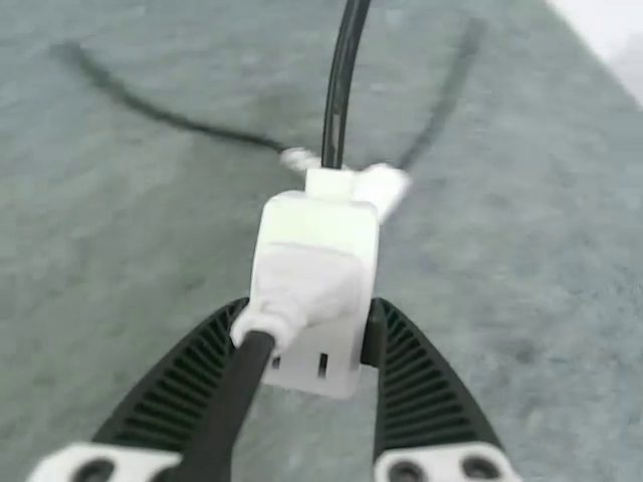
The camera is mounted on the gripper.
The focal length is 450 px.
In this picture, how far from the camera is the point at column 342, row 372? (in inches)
Around 4.9 in.
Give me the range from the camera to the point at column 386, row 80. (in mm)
Around 275 mm.
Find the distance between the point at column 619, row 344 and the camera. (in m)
Around 0.258 m.
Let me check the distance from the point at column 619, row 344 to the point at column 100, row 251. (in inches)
Around 11.0 in.
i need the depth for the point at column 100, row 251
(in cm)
Around 20.9 cm.
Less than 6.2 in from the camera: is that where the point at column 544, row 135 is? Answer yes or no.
No.
